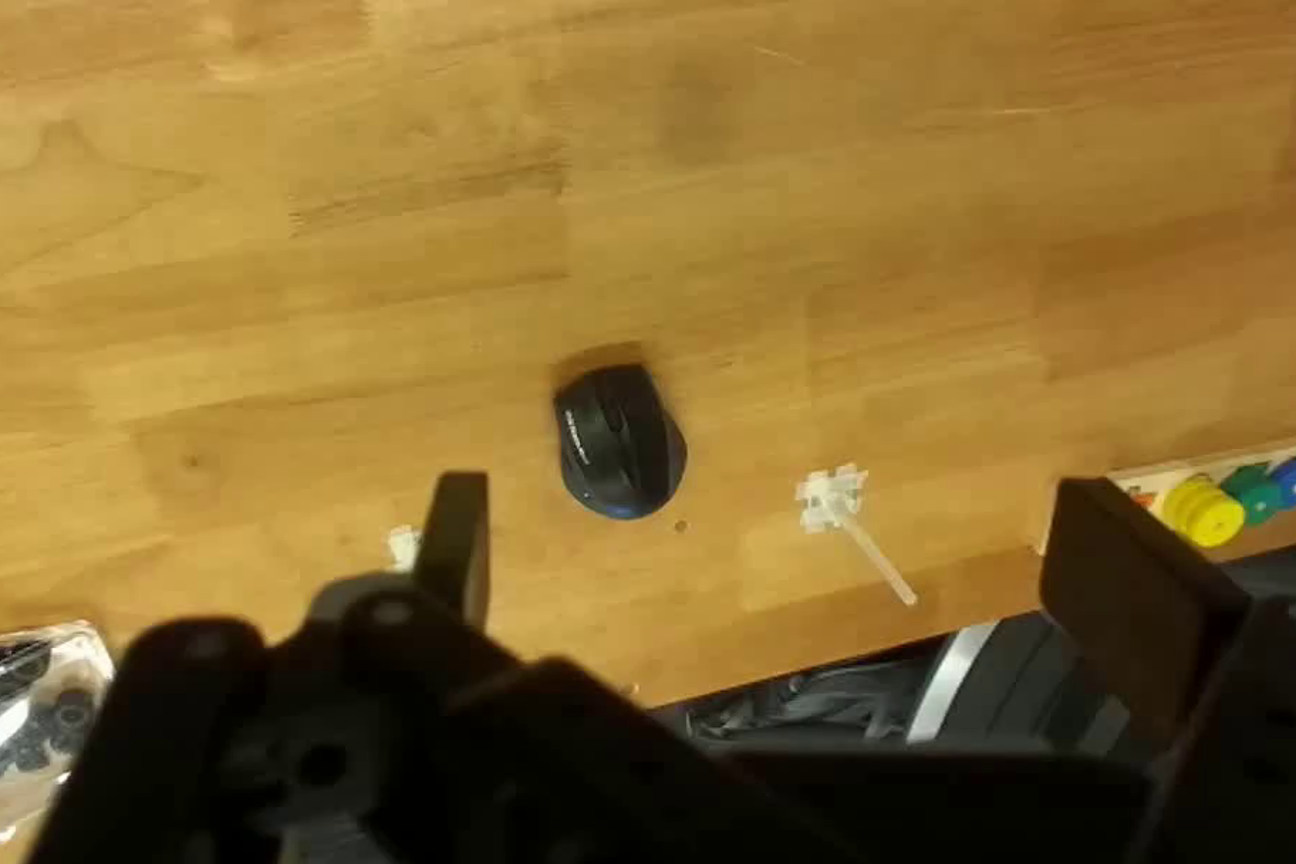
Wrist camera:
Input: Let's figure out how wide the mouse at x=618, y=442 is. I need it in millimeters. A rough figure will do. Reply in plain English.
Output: Probably around 69 mm.
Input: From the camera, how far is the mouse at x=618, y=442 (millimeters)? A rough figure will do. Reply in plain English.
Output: The camera is 567 mm from the mouse at x=618, y=442.
